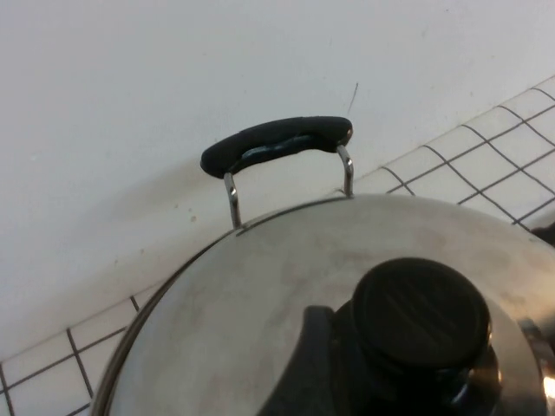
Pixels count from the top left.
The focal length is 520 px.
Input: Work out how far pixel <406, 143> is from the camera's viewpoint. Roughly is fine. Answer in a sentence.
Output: Pixel <406, 143> is at a depth of 19 in.
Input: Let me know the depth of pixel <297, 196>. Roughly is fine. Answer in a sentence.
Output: Pixel <297, 196> lies at roughly 18 in from the camera.
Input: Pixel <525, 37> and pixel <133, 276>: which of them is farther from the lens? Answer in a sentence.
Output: Ranking pixel <525, 37> and pixel <133, 276> by depth, the farther comes out as pixel <525, 37>.
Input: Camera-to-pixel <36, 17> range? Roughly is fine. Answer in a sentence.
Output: Along the camera's viewing axis, pixel <36, 17> is 10 in out.
